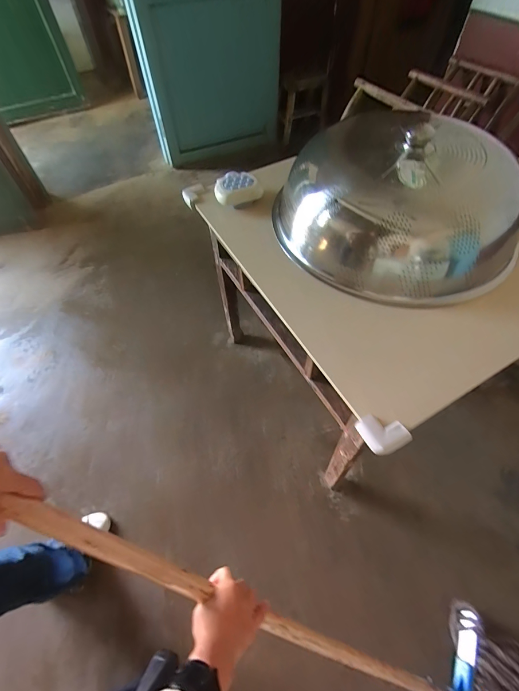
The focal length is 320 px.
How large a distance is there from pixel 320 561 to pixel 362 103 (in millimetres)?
1715

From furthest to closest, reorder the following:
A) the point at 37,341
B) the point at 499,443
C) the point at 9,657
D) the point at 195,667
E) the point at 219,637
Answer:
the point at 37,341 → the point at 499,443 → the point at 9,657 → the point at 219,637 → the point at 195,667

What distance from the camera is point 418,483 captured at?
1.126m

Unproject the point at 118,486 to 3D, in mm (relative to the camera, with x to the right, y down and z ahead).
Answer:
(-493, 493, 1124)

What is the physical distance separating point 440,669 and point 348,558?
30.7cm

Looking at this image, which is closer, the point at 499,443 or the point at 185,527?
the point at 185,527

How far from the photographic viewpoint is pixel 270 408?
126.5 cm

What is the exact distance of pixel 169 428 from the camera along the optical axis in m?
1.255

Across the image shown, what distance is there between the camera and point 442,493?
1.110 m

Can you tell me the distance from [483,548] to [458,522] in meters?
0.090

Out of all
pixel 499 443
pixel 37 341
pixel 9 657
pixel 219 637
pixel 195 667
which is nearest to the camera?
pixel 195 667

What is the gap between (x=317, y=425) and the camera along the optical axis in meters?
1.215

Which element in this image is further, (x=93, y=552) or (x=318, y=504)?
(x=318, y=504)

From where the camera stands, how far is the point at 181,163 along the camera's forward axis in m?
2.338

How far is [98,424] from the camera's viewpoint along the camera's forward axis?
1296mm

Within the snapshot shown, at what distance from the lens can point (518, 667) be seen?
0.830 meters

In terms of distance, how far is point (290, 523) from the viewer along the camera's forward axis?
1.060 meters

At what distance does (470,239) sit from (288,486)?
0.890m

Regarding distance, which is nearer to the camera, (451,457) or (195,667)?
(195,667)

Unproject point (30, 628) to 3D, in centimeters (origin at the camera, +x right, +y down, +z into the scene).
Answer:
(-64.9, 80.3, 91.3)

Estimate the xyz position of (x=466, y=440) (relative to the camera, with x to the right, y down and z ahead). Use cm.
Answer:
(74.5, 34.3, 115.9)

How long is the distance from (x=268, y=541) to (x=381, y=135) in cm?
134.7

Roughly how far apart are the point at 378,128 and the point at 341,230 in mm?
544
